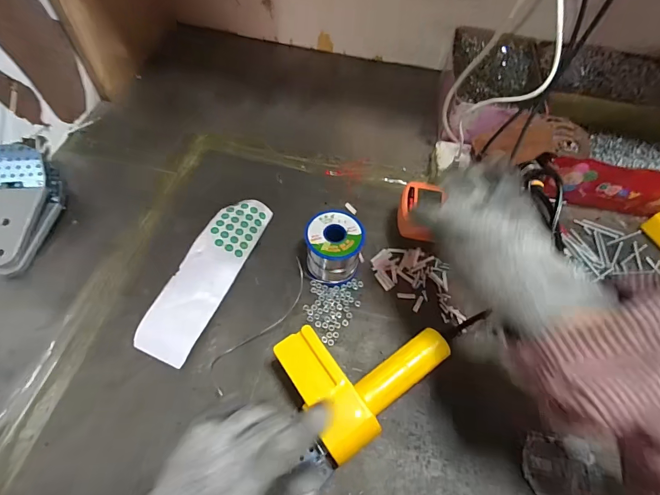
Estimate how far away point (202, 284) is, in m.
0.424
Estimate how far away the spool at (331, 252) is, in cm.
43.6
